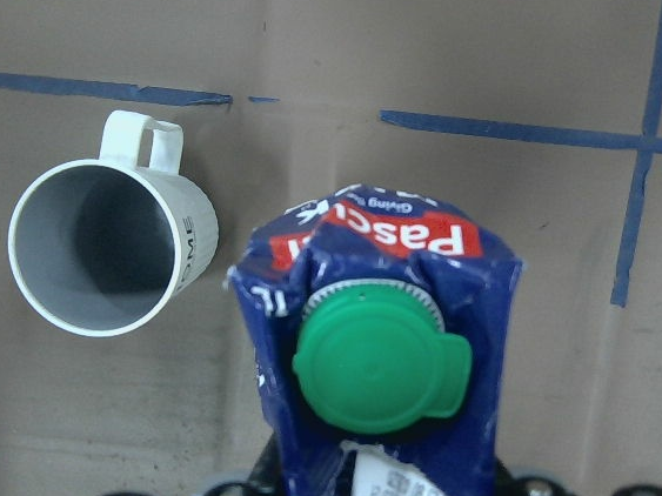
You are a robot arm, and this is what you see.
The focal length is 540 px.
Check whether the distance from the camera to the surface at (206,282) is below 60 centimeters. Yes
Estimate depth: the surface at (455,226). Roughly 13.4 centimeters
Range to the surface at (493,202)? Roughly 34.5 centimeters
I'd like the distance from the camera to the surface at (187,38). Roughly 33.4 centimeters
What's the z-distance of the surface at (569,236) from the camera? Roughly 34.7 centimeters
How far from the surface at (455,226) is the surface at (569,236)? Roughly 24.6 centimeters
